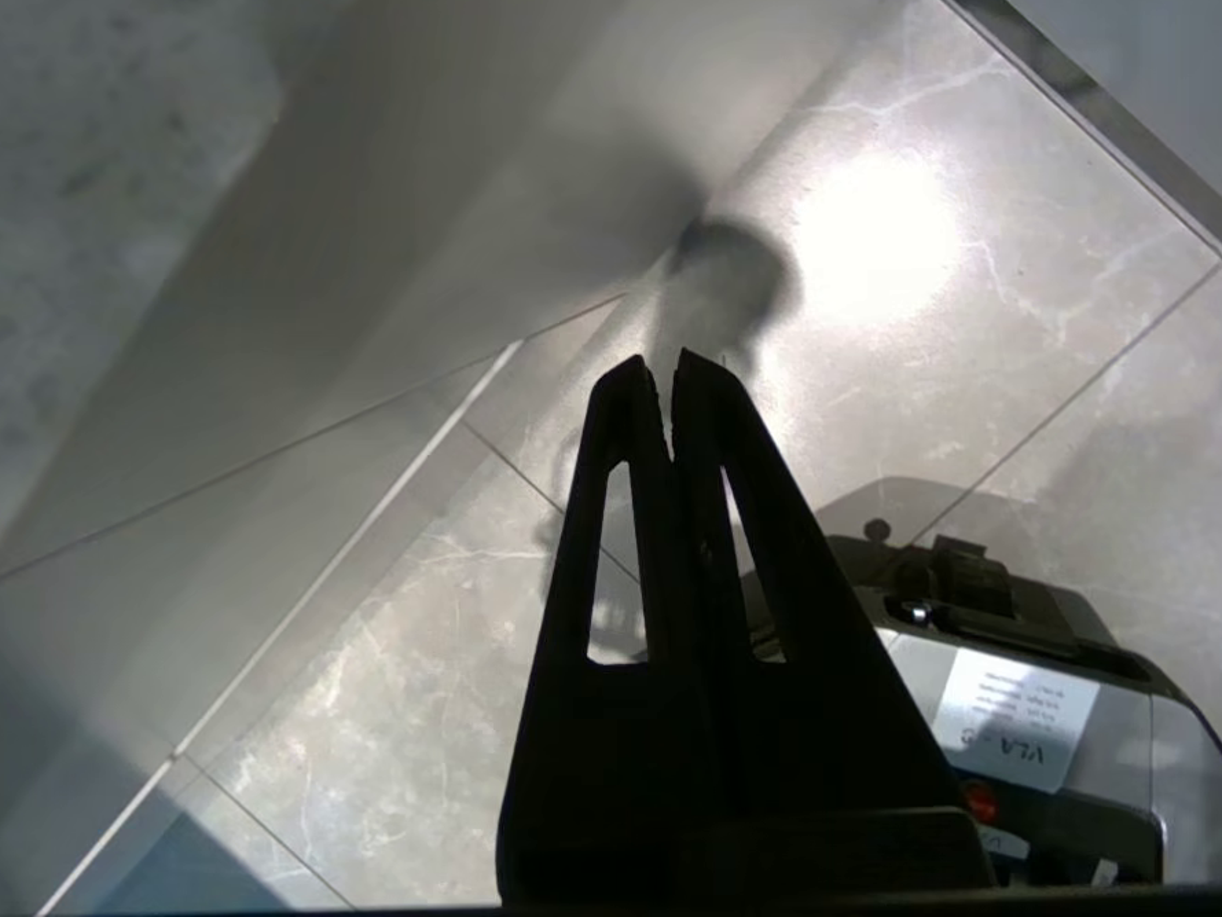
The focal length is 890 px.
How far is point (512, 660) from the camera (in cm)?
100.0
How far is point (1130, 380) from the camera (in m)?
0.818
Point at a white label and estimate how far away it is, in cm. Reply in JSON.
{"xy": [1016, 708], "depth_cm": 66.3}
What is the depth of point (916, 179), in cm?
81.3
